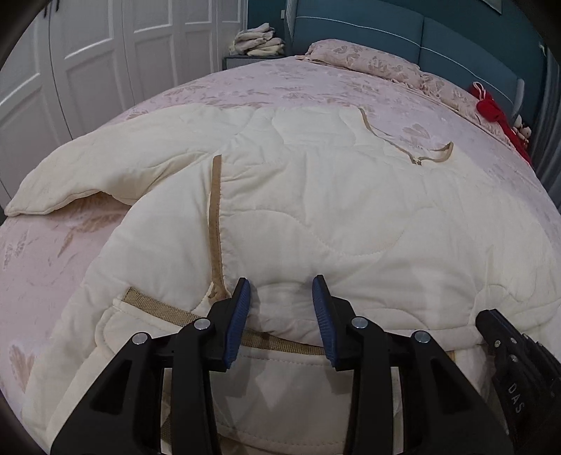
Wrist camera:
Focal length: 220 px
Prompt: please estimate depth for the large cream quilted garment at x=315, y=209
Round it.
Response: It's roughly 6 inches from the lens.

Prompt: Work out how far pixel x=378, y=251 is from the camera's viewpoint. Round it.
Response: Somewhere near 5 inches.

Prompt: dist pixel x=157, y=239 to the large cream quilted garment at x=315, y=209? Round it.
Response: The distance is about 4 inches.

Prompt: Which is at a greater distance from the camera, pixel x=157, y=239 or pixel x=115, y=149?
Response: Pixel x=115, y=149.

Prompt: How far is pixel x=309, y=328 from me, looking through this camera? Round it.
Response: About 4 inches.

